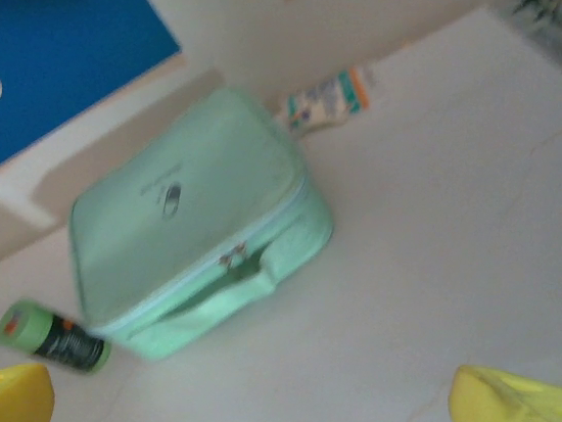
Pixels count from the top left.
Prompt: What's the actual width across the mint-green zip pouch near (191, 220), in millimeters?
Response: 247

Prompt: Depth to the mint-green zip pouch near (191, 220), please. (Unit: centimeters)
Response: 37.3

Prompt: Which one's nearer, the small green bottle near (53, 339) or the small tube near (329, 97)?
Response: small green bottle

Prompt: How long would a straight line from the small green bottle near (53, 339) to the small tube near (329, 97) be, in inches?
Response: 16.2

